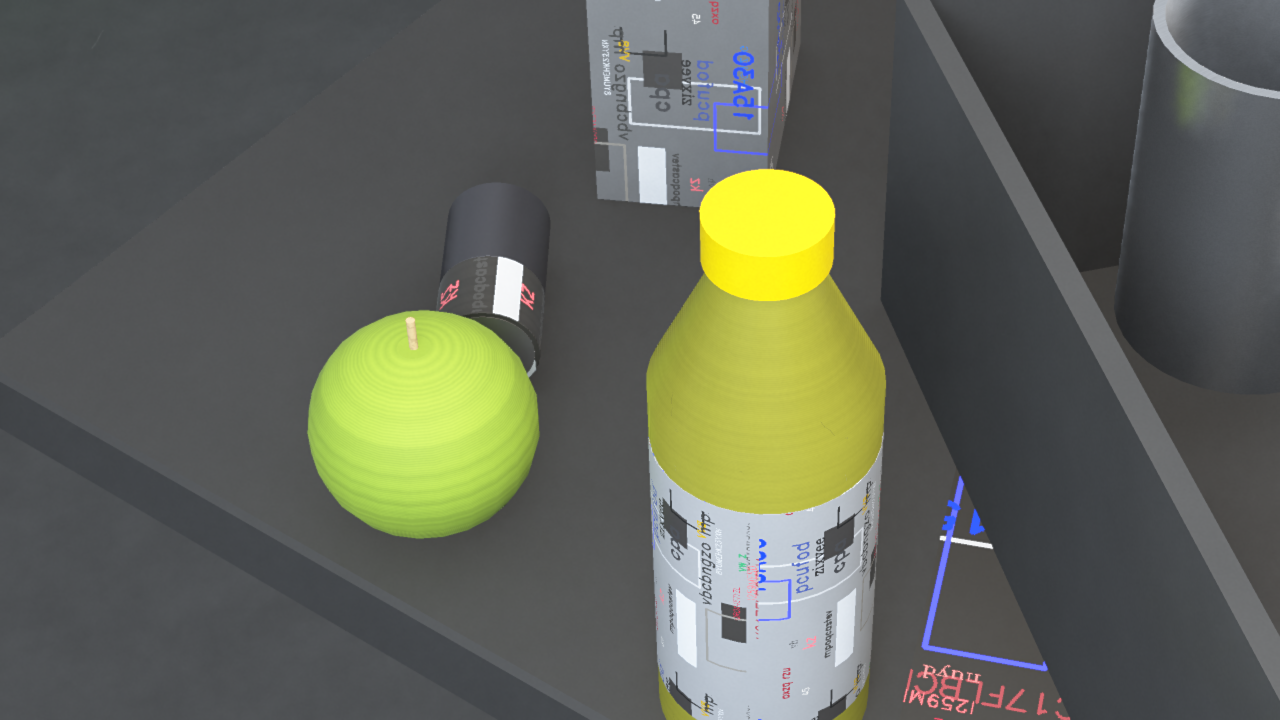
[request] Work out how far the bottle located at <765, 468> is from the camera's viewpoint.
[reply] about 21.5in
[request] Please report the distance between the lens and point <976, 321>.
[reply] about 25.8in
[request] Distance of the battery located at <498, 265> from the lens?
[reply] about 28.5in
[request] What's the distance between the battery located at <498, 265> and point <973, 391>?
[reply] about 6.0in
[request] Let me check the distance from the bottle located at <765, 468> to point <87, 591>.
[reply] about 50.6in
